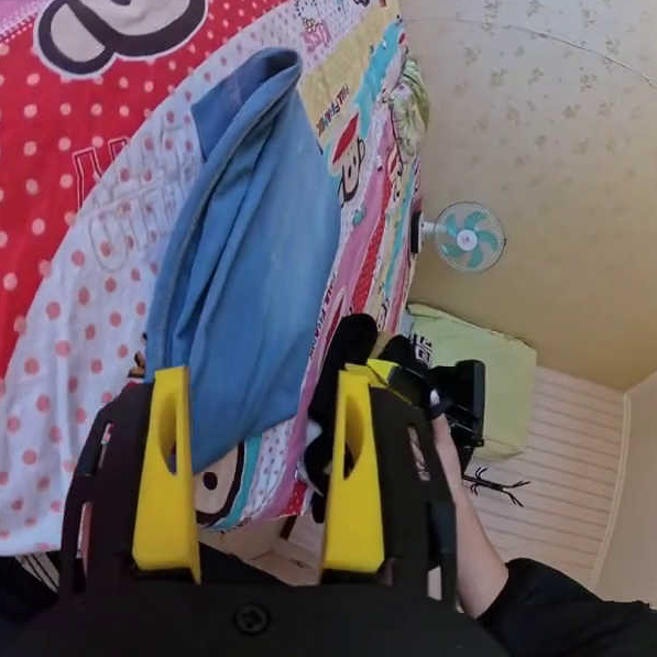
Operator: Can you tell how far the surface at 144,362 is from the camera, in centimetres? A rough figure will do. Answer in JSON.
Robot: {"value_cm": 17}
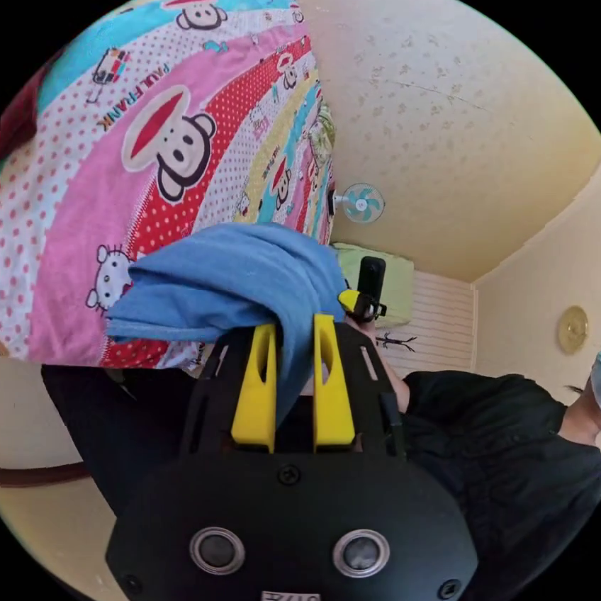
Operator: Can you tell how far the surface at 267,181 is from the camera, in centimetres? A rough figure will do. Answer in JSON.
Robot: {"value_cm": 56}
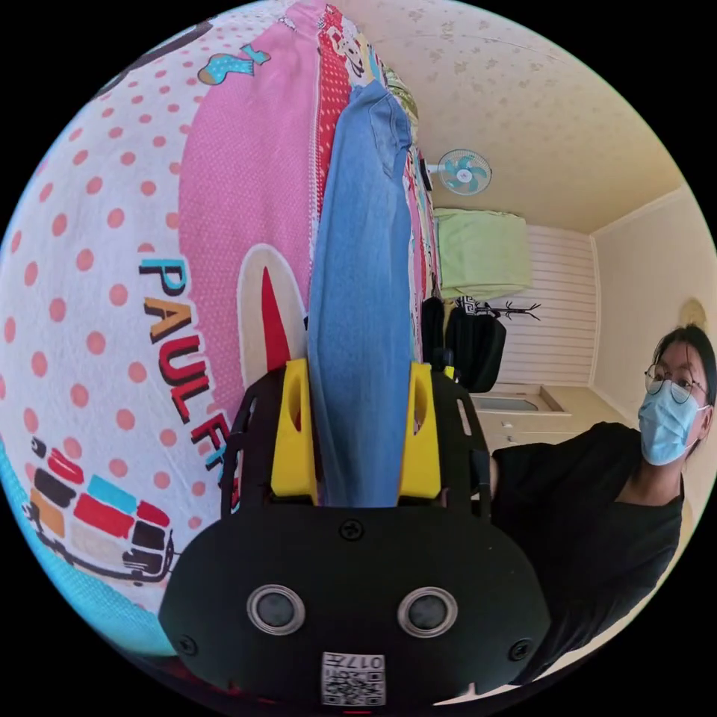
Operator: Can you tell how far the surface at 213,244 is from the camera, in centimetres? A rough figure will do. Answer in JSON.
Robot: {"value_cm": 8}
